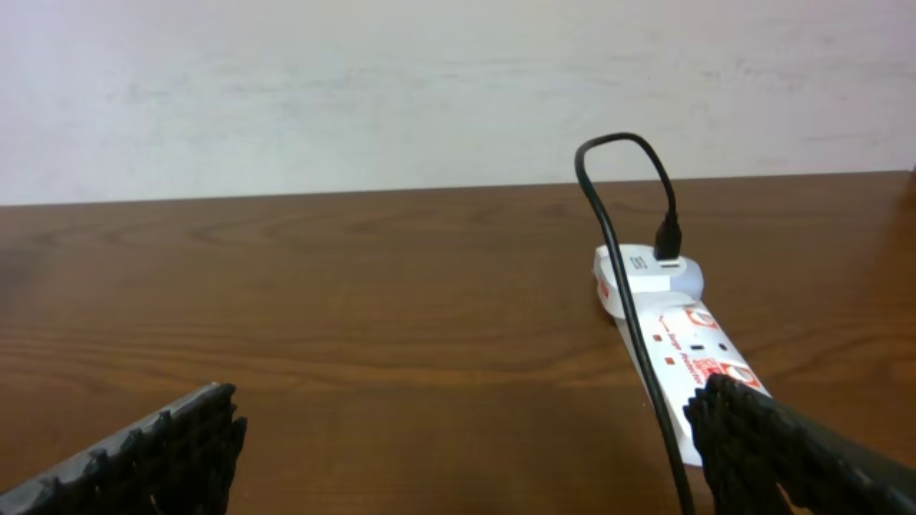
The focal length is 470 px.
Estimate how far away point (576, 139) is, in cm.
58.8
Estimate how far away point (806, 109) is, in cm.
55.7
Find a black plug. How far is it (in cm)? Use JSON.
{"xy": [669, 231], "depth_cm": 32.8}
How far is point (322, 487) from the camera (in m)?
0.262
